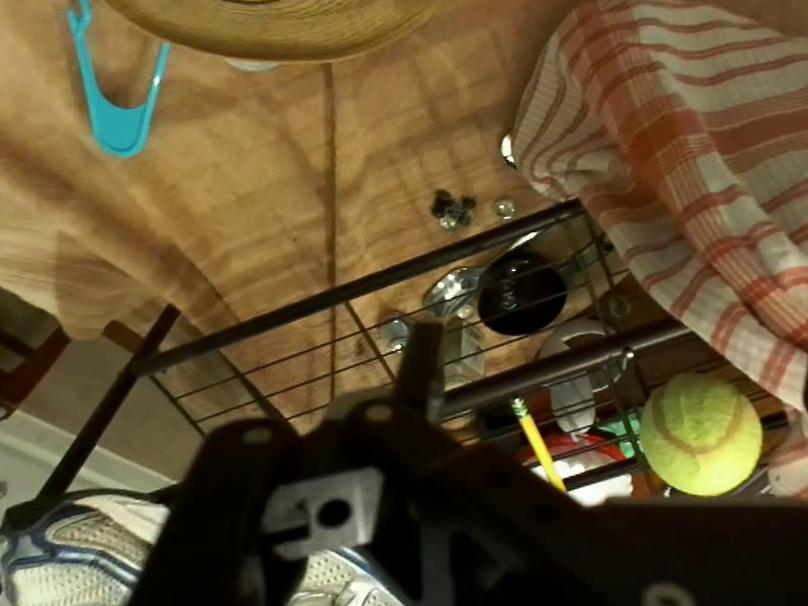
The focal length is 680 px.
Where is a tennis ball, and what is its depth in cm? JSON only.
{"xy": [701, 434], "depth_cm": 33.7}
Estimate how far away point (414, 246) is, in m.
0.68
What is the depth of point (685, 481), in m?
0.34
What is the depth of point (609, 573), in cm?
7.2
